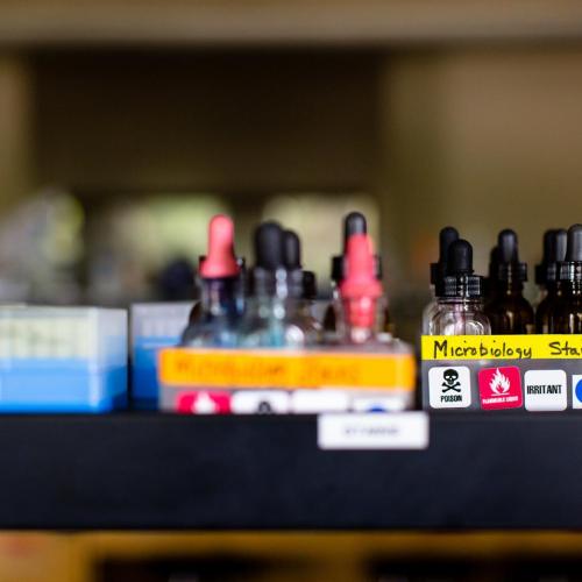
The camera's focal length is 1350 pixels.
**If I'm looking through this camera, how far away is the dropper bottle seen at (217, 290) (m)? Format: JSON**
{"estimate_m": 0.862}

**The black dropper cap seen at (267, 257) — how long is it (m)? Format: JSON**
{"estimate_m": 0.045}

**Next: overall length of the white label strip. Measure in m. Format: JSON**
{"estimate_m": 0.066}

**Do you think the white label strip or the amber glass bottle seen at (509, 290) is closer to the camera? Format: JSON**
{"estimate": "white label strip"}

